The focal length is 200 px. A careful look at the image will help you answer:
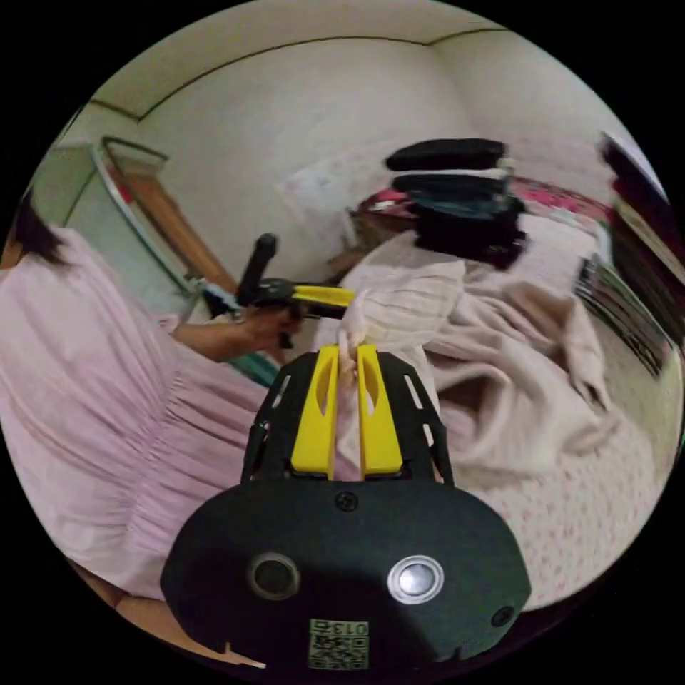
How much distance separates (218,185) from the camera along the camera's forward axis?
1186 millimetres

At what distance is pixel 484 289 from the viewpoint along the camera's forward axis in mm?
422

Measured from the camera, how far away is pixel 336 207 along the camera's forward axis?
1.644 metres

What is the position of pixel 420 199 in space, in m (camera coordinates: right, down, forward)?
(0.256, -0.485, 0.521)

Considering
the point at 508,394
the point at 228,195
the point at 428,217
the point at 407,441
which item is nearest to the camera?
the point at 407,441

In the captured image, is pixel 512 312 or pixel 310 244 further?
pixel 310 244

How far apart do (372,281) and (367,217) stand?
121.2 cm

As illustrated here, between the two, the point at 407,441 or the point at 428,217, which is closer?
the point at 407,441

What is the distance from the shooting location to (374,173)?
1.479 metres

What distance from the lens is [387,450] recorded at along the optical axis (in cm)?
6.3

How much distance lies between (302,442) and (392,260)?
0.757 m

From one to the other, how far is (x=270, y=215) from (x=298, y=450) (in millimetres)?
2021

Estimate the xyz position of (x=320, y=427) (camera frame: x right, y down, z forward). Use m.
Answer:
(-0.008, 0.030, 0.071)

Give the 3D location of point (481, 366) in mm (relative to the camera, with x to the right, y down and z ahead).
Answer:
(261, 35, 322)

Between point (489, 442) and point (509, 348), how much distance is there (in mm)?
192

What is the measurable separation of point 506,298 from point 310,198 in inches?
71.83

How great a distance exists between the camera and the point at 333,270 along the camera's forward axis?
166.4cm

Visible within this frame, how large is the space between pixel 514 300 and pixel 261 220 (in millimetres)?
1945

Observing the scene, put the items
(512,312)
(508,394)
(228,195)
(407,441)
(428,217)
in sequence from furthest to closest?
(228,195)
(428,217)
(512,312)
(508,394)
(407,441)

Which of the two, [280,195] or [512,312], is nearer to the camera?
[512,312]

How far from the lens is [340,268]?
161.5 centimetres

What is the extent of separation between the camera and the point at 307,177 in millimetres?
1383

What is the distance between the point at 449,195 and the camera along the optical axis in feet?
1.419
